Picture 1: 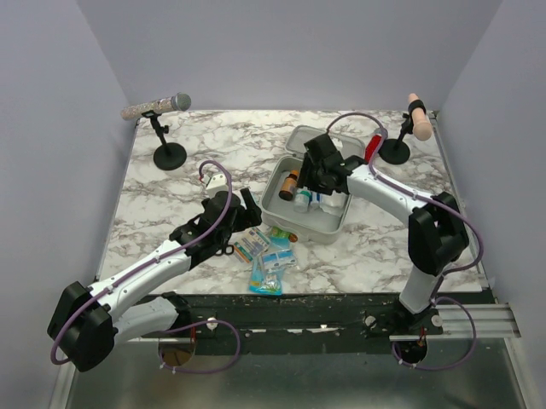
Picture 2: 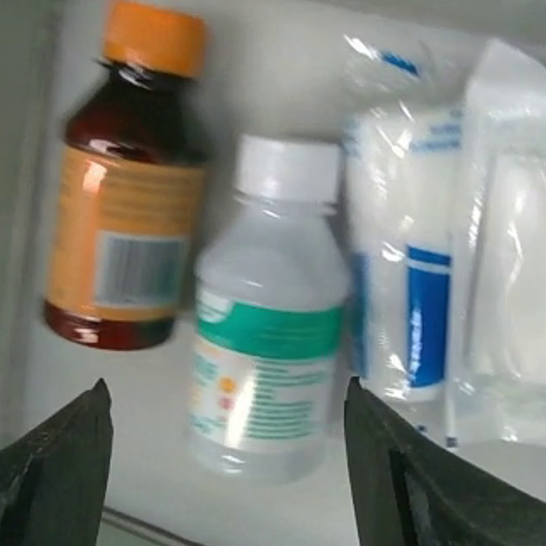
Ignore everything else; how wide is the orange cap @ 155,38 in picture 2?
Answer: 0.6 inches.
